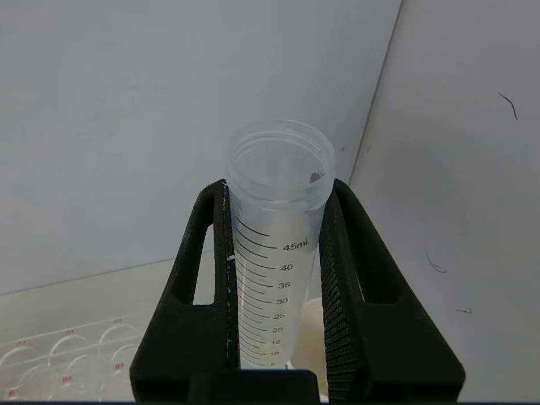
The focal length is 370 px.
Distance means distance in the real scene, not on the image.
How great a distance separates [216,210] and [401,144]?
0.732 ft

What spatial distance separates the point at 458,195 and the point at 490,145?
4.5 centimetres

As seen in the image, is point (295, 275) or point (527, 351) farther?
point (527, 351)

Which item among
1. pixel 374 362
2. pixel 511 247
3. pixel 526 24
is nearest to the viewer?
pixel 374 362

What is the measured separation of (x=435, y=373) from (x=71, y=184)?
0.30 m

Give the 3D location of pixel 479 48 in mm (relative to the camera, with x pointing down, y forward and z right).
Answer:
(-93, 234, 126)

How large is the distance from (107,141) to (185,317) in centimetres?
22.6

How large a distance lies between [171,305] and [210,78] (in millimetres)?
212

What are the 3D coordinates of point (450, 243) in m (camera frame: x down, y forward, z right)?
(0.032, 0.294, 0.137)

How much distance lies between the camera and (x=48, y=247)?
1.131 feet

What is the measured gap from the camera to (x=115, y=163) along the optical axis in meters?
0.30

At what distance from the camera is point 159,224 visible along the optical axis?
1.218 ft

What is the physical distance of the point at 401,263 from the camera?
362 millimetres

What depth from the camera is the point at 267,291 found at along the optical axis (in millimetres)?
172

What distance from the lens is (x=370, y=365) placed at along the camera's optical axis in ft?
0.30

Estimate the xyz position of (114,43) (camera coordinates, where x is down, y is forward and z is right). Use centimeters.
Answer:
(-10.4, 23.7, -10.3)

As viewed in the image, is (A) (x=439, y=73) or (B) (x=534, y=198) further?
(A) (x=439, y=73)

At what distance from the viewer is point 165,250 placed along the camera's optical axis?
404 millimetres

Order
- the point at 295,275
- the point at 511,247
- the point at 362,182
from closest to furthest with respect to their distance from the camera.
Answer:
1. the point at 295,275
2. the point at 511,247
3. the point at 362,182

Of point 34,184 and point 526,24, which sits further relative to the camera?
point 34,184

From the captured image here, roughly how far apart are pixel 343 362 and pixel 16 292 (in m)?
0.40

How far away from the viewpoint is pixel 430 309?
0.33 metres

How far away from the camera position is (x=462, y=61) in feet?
0.81
